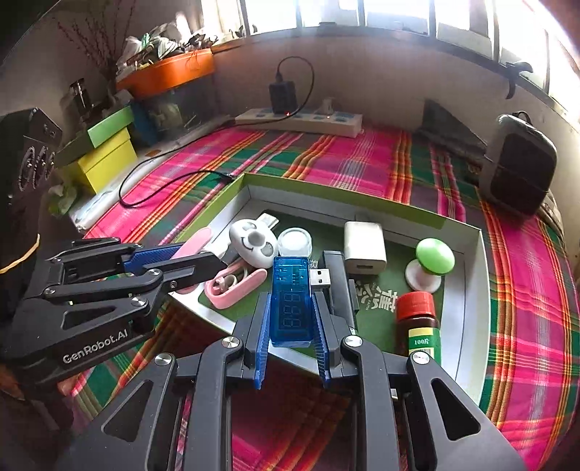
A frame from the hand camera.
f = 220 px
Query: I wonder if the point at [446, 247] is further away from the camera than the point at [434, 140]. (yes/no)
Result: no
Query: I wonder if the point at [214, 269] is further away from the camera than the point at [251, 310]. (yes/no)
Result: no
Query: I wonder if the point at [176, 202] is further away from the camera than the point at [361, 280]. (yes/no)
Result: yes
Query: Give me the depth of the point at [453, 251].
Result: 0.168 m from the camera.
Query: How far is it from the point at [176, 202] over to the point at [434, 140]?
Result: About 0.460 m.
